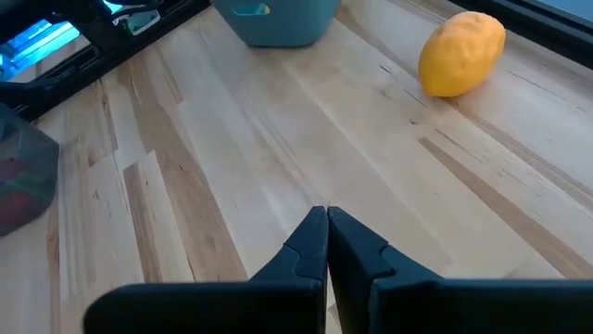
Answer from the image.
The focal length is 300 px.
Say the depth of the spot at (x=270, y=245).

9.8 inches, roughly.

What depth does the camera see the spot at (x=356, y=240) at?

The camera is 3.0 inches from the spot at (x=356, y=240).

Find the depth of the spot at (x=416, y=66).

11.5 inches, roughly.

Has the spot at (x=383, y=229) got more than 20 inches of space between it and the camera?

no

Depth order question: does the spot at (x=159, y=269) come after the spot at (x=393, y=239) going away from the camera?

yes

